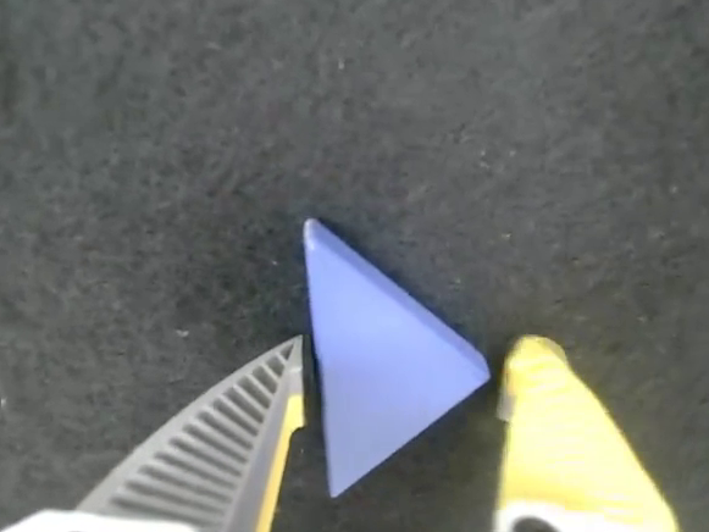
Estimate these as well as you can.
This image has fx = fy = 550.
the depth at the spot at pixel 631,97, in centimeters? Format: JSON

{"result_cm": 8.5}

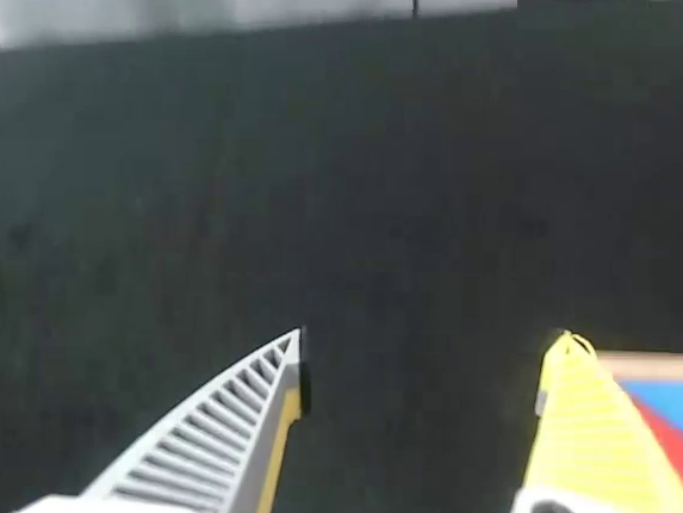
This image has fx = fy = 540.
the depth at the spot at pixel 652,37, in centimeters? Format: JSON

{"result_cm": 35.4}

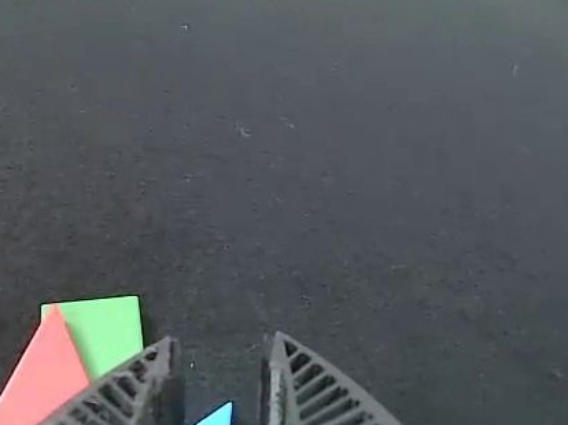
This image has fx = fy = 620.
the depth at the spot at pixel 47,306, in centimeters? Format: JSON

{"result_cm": 19.9}

